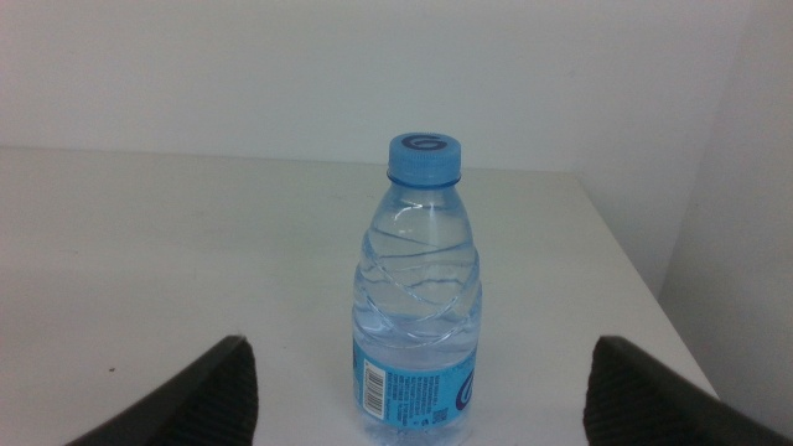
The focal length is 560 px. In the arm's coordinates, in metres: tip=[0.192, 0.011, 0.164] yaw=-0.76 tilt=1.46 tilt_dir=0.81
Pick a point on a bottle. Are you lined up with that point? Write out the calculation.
Bottle: pixel (416, 307)
Going straight down, the gripper lands: below the image
Error right in the image ≈ 0.004 m
Error up in the image ≈ 0.110 m
Image right, in the arm's axes = (cos(yaw), sin(yaw)) = (cos(-0.76), sin(-0.76)) = (0.725, -0.689)
Image up, in the arm's axes = (-sin(yaw), cos(yaw)) = (0.689, 0.725)
Move = error right · image right + error up · image up = 0.004 · (0.725, -0.689) + 0.110 · (0.689, 0.725) = (0.079, 0.077) m
Goal = tip + move = (0.192, 0.011) + (0.079, 0.077) = (0.271, 0.088) m
Length of the move = √(0.079² + 0.077²) = 0.110 m
Lined up (within 0.02 m)? 0.110 ≥ 0.02, so no
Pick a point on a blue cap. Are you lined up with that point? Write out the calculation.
Blue cap: pixel (425, 153)
Going straight down, the gripper lands: below the image
Error right in the image ≈ 0.005 m
Error up in the image ≈ 0.127 m
Image right, in the arm's axes = (cos(yaw), sin(yaw)) = (cos(-0.76), sin(-0.76)) = (0.725, -0.689)
Image up, in the arm's axes = (-sin(yaw), cos(yaw)) = (0.689, 0.725)
Move = error right · image right + error up · image up = 0.005 · (0.725, -0.689) + 0.127 · (0.689, 0.725) = (0.091, 0.089) m
Goal = tip + move = (0.192, 0.011) + (0.091, 0.089) = (0.283, 0.100) m
Length of the move = √(0.091² + 0.089²) = 0.127 m
Lined up (within 0.02 m)? 0.127 ≥ 0.02, so no
